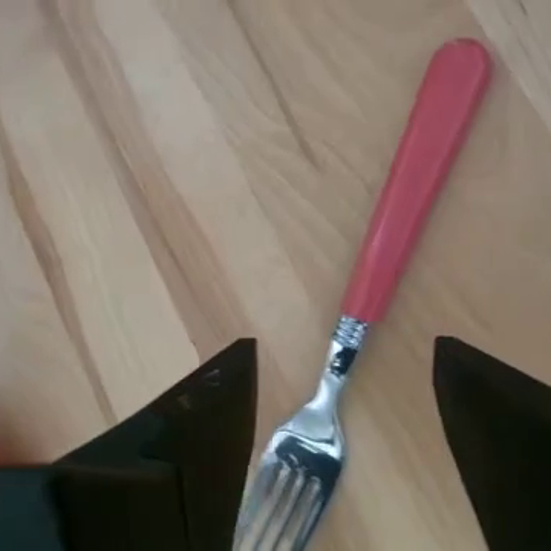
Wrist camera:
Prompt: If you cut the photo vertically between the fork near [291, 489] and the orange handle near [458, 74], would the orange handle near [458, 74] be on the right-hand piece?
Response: yes

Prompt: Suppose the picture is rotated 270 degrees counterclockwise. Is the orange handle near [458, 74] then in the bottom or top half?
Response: bottom

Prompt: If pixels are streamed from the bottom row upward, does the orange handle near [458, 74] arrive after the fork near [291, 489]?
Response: yes

